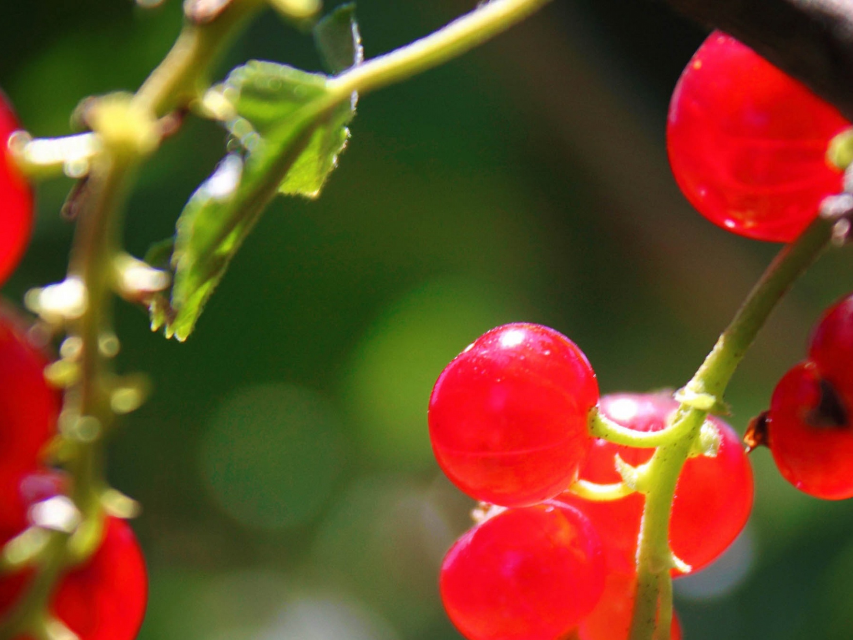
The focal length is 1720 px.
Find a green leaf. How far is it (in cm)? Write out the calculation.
Location: (251, 177)
Opposite edges: (159, 328), (314, 75)
Span in the image = √((314 − 159)² + (328 − 75)²) = 297 px
Real span ≈ 1.5 cm
Distance from the camera = focal length × real span / span in the image = 1720 × 1.5 / 297 = 8.7 cm
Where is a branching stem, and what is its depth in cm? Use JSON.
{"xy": [662, 554], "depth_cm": 9.0}
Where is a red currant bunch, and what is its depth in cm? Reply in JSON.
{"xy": [570, 591], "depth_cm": 9.3}
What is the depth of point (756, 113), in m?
0.091
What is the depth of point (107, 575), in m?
0.086
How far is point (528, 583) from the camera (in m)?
0.093
